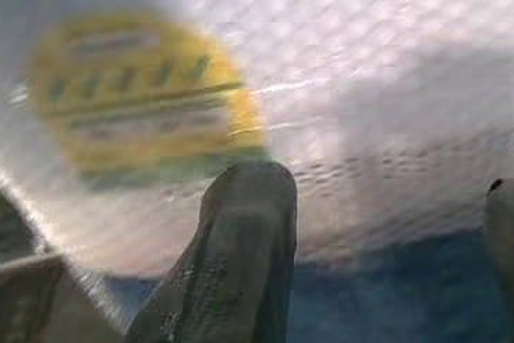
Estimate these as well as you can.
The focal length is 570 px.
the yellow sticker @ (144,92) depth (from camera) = 206 mm.
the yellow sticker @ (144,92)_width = 80 mm.
